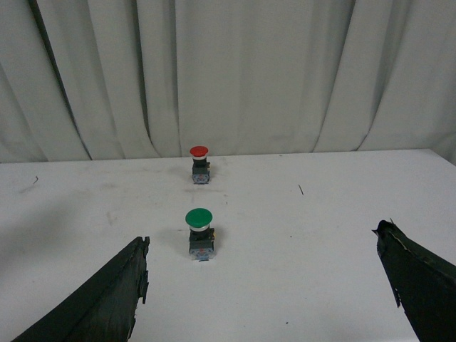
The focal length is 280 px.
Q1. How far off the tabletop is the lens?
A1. About 33.8 cm.

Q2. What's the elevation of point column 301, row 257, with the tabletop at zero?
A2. About 0.0 cm.

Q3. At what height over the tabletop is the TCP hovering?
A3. About 26.6 cm.

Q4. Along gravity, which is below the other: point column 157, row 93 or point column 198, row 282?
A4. Point column 198, row 282.

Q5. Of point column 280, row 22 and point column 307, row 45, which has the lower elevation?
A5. Point column 307, row 45.

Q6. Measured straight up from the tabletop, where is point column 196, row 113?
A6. About 12.2 cm.

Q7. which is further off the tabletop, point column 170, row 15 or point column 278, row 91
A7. Point column 170, row 15.

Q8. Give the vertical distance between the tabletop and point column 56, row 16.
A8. About 31.9 cm.

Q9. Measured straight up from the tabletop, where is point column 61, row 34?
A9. About 29.0 cm.

